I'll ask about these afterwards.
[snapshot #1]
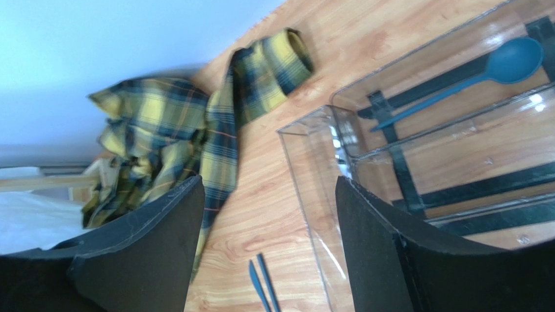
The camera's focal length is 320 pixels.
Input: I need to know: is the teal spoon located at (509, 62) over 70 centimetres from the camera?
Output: No.
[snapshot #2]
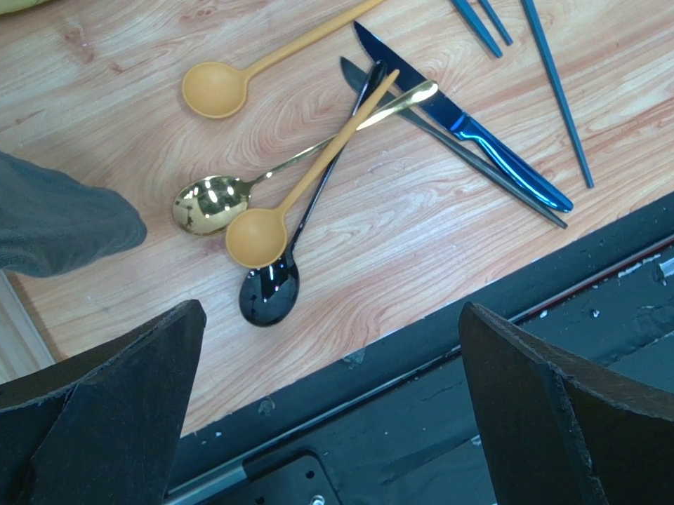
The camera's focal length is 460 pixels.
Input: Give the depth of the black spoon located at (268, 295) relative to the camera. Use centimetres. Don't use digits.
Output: Thirty centimetres.
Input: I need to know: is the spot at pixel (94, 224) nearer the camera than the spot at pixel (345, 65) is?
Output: Yes.
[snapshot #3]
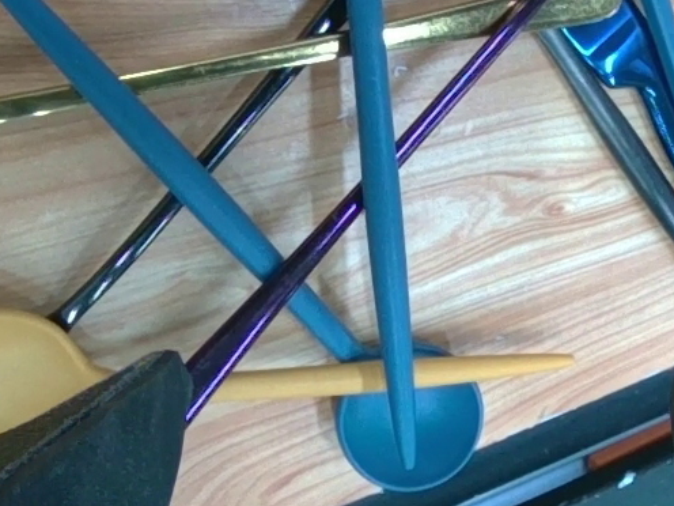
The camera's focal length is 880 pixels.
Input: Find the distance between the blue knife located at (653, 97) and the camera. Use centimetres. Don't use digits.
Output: Twenty-three centimetres.
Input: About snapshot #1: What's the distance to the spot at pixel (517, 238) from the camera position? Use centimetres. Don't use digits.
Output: Thirty-one centimetres.
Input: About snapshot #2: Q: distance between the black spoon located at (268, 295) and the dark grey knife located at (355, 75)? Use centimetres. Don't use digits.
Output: Seventeen centimetres.
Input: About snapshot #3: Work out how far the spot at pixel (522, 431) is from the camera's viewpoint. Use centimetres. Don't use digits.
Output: Twenty-nine centimetres.
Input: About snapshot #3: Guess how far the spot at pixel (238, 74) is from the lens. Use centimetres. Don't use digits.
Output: Nineteen centimetres.
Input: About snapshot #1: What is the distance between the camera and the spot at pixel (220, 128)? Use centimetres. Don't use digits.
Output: Fifty-three centimetres.
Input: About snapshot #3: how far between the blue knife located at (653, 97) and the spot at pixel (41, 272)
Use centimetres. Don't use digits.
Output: Sixteen centimetres.
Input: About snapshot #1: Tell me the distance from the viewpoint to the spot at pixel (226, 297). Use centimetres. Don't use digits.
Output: Fifty-five centimetres.
